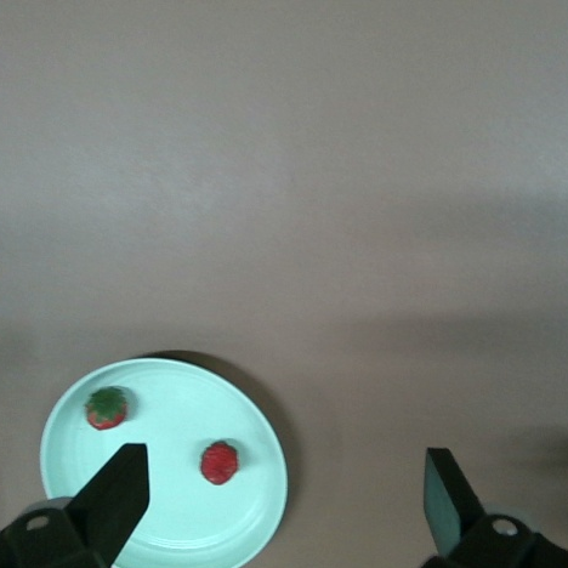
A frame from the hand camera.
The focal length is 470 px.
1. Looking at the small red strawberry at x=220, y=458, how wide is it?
Around 2.9cm.
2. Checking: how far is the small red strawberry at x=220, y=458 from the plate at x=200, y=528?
Around 8.4cm.
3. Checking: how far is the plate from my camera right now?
Around 40.0cm.
